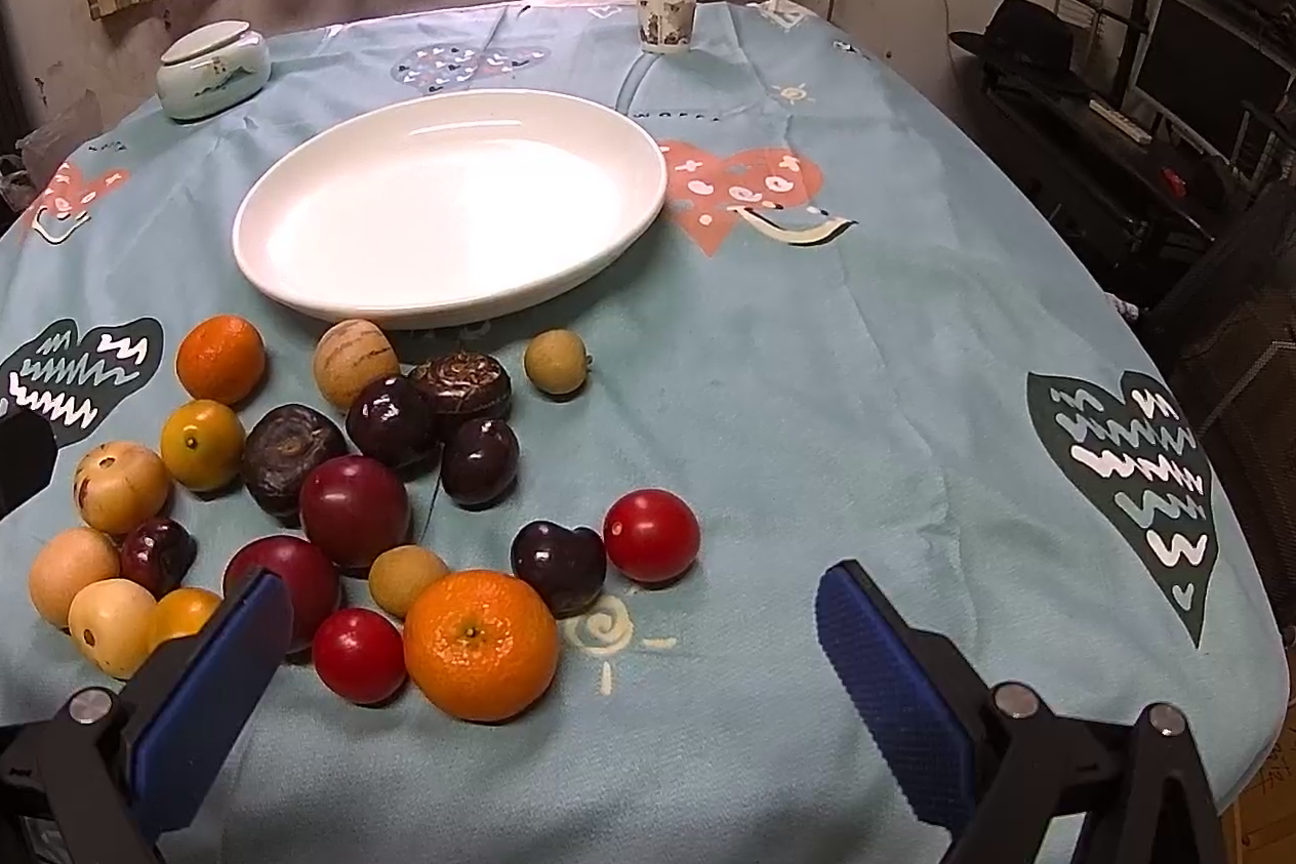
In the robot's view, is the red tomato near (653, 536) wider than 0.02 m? Yes.
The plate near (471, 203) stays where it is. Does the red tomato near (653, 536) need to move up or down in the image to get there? Up.
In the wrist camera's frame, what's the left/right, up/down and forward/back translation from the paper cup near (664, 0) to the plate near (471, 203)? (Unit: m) Left: 0.162 m, down: 0.278 m, back: 0.166 m.
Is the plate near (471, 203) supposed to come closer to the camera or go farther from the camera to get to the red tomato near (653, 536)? Closer.
